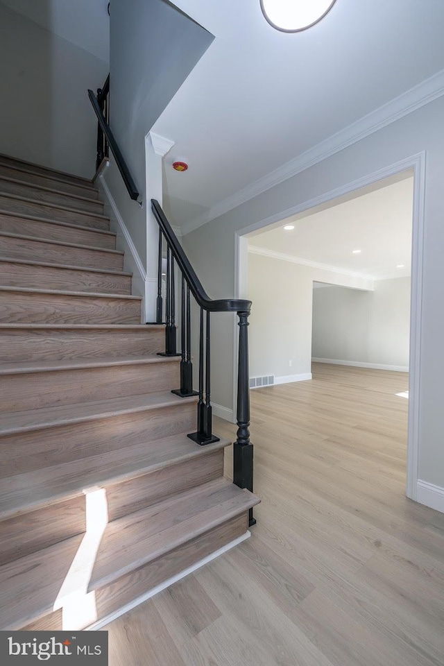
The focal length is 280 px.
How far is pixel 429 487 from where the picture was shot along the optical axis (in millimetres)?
1635

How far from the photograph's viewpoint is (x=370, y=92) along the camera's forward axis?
168 cm

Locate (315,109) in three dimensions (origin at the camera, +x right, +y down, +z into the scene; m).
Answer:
(0.61, -1.46, 1.83)

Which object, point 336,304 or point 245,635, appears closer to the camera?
point 245,635

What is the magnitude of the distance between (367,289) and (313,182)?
6.20 meters

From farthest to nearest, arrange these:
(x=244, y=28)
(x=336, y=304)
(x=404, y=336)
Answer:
(x=336, y=304) → (x=404, y=336) → (x=244, y=28)

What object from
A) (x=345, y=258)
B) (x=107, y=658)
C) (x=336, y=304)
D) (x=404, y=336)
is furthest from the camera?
(x=336, y=304)

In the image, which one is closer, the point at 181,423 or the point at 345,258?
the point at 181,423

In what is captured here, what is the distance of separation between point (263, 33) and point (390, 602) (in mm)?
2550

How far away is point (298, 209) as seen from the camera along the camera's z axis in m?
2.38

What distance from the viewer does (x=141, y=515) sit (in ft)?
3.99

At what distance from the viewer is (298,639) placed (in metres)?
0.92

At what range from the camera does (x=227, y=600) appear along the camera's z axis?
41.3 inches

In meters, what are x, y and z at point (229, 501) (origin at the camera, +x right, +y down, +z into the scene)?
(0.04, 0.80, 1.33)

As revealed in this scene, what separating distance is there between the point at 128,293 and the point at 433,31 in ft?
7.60

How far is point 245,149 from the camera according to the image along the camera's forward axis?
2.24 metres

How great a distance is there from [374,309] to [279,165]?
6569 mm

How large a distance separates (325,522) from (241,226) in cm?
264

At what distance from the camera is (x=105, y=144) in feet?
10.4

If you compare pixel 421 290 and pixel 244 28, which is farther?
pixel 421 290

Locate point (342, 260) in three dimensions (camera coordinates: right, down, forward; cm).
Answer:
(251, -151, 582)

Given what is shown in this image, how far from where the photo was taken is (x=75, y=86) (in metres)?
3.73

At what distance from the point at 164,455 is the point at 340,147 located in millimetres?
2369
